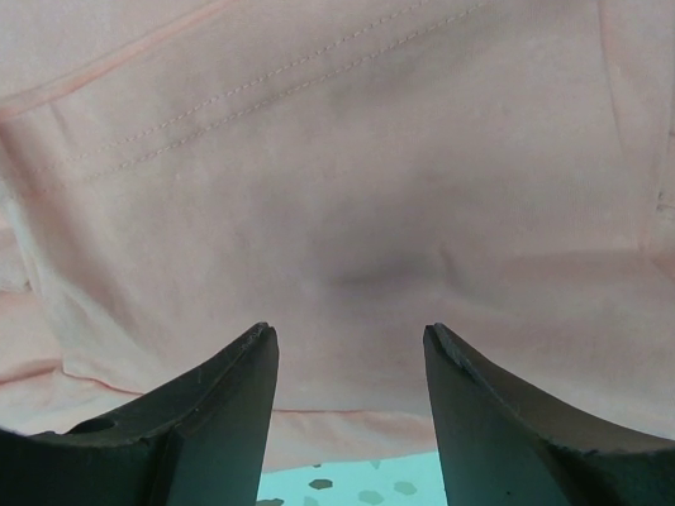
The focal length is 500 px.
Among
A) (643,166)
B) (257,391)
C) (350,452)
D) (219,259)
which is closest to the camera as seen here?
(257,391)

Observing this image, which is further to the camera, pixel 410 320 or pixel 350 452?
pixel 350 452

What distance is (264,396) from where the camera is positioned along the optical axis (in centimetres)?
12.8

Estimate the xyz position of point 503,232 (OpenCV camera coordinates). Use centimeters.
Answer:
(5.5, -0.7, 16.4)

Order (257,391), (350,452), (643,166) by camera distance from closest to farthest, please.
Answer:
(257,391), (643,166), (350,452)

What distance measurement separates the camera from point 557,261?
16.6cm

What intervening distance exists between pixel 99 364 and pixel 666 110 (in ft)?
0.73

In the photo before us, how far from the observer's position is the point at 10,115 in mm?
169

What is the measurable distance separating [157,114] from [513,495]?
0.15 metres

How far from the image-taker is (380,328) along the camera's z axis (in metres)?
0.18

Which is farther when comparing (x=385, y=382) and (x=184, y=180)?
(x=385, y=382)

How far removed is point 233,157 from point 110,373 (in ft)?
0.35

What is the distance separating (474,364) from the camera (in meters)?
0.10

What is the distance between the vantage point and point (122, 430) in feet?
0.23

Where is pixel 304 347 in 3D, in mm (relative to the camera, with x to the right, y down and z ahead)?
(-12, 36, 189)

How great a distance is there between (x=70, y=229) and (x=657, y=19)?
0.20 meters

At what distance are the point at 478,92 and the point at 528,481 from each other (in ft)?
0.39

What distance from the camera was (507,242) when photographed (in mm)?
166

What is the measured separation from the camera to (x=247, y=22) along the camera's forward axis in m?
0.15

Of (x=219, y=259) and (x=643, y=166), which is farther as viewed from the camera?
(x=219, y=259)

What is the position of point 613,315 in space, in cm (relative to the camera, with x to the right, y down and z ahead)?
(9.7, 2.2, 17.0)

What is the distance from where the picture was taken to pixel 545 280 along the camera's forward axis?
0.17m
